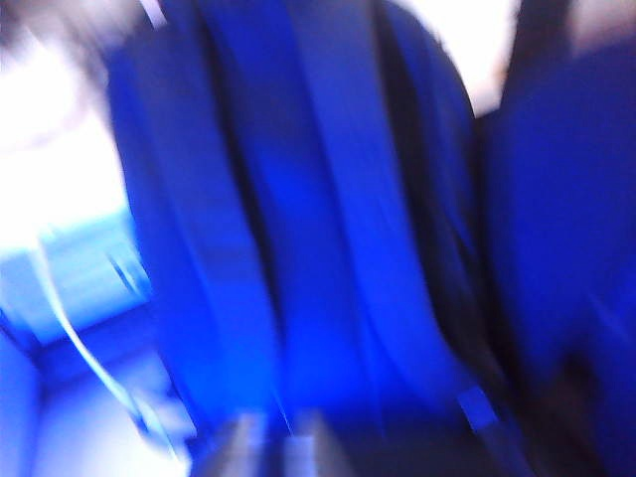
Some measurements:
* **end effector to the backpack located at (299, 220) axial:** 27.6 cm
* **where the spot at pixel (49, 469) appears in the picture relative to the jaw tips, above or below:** below
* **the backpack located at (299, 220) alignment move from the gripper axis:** 1.8 cm to the left / 10.8 cm down
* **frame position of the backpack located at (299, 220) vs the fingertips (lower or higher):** higher
